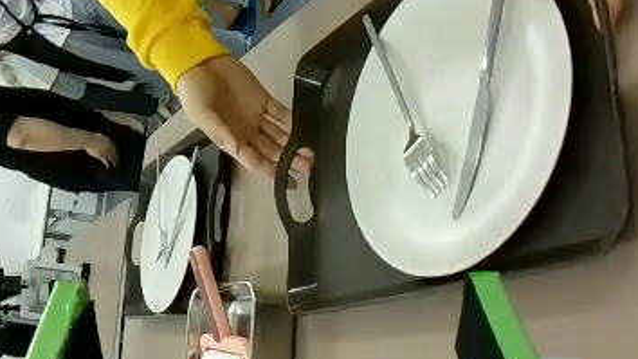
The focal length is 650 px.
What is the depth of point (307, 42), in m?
0.795
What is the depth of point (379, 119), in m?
0.587
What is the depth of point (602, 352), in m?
0.349
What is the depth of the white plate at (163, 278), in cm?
106.2
